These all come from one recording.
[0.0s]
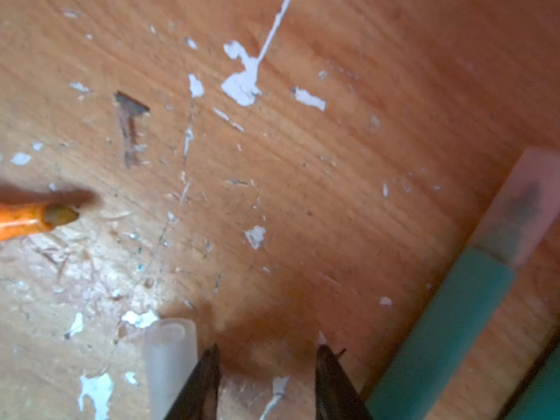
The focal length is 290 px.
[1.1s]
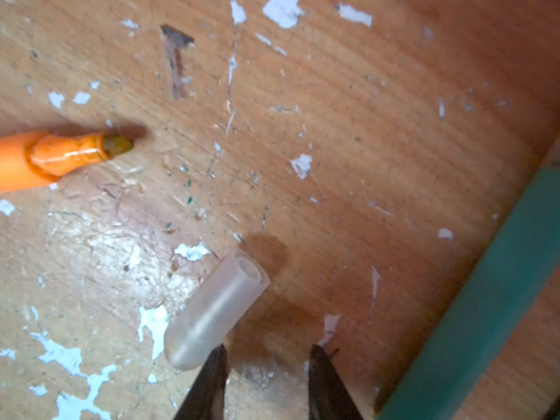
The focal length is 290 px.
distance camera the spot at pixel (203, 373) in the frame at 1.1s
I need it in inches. Looks like 3.2 inches.
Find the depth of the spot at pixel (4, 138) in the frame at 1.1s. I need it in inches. It's roughly 3.2 inches from the lens.
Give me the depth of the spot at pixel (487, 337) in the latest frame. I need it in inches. Somewhere near 3.5 inches.
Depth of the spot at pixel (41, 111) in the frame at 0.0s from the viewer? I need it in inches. Close to 3.1 inches.
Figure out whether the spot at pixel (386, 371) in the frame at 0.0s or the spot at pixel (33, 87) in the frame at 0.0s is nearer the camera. The closer one is the spot at pixel (33, 87) in the frame at 0.0s.
